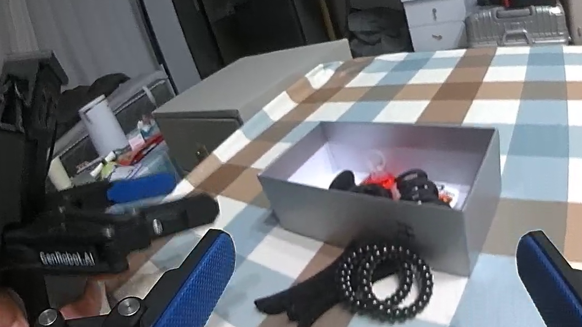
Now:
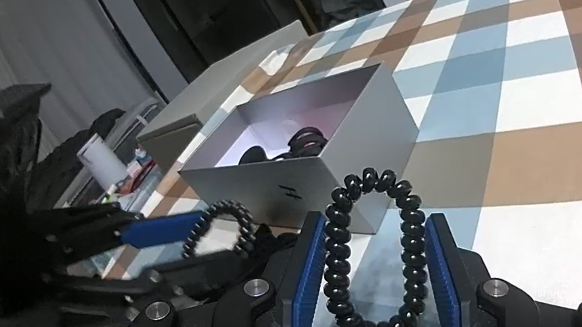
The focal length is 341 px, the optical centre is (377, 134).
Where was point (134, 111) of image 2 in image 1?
[141, 81]
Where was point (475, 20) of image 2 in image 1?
[536, 89]
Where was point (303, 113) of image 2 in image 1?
[392, 148]
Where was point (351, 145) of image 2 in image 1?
[477, 197]
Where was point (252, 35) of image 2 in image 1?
[273, 35]
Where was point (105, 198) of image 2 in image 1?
[101, 164]
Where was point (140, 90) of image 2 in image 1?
[147, 61]
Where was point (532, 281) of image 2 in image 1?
out of view
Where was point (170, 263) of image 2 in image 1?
moved
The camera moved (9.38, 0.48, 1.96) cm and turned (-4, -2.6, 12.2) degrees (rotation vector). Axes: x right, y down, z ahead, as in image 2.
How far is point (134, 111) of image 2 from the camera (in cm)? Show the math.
In image 1: (141, 81)
Lens distortion: too large to triangulate
Depth ≈ 164.4 cm
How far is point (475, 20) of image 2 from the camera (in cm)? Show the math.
In image 1: (536, 89)
Lens distortion: too large to triangulate
Depth ≈ 39.0 cm
